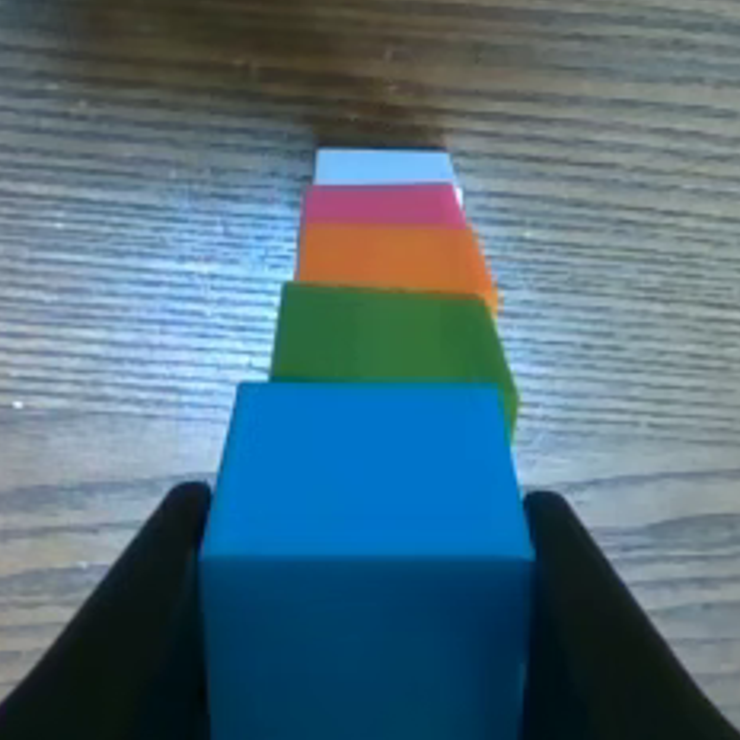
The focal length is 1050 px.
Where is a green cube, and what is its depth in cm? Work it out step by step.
Location: (358, 333)
Edges: (277, 319), (509, 366)
Size in pixels = sqrt((509 - 277)^2 + (366 - 319)^2) = 237 px
True size ≈ 2.8 cm
Depth = focal length * true size / size in pixels = 1050 * 2.8 / 237 = 12.4 cm
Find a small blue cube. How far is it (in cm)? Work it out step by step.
Location: (368, 550)
Edges: (202, 586), (531, 586)
Size in pixels = 531 - 202 = 329 px
True size ≈ 2.6 cm
Depth = focal length * true size / size in pixels = 1050 * 2.6 / 329 = 8.3 cm
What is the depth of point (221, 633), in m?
0.084
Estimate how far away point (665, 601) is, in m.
0.237
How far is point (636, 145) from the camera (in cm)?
20.6
